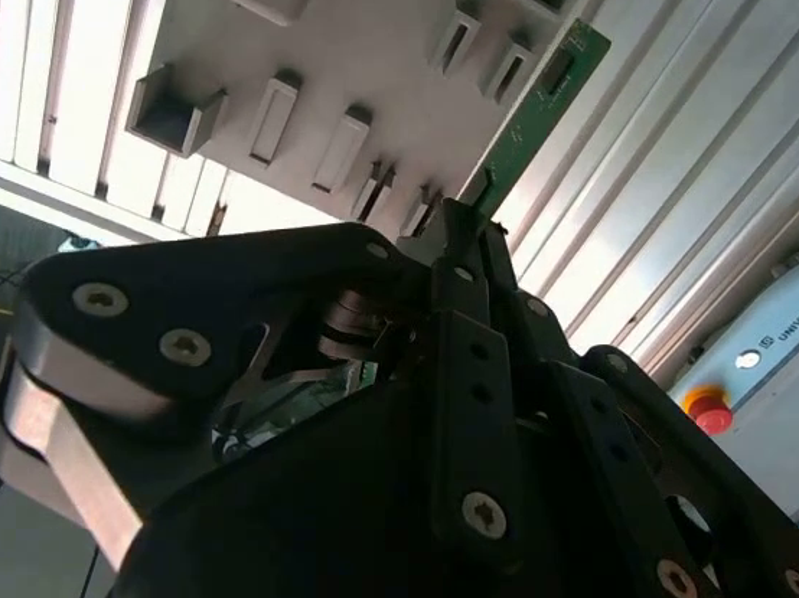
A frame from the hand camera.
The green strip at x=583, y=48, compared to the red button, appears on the left side in the image.
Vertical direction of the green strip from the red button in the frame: up
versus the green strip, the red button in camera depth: farther
